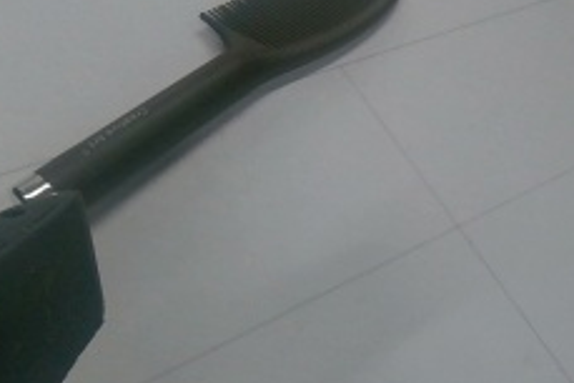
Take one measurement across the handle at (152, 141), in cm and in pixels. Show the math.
Real size ≈ 2.2 cm
Edges: (132, 109), (165, 162)
Size in pixels = √((165 - 132)² + (162 - 109)²) = 62 px
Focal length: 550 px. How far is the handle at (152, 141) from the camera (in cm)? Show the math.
Depth = focal length · real size / size in pixels = 550 · 2.2 / 62 = 19.5 cm
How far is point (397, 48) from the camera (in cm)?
25.7
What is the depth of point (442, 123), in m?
0.241
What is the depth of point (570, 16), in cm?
29.0
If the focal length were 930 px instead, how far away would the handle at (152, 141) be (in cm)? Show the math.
Depth = focal length · real size / size in pixels = 930 · 2.2 / 62 = 33.0 cm
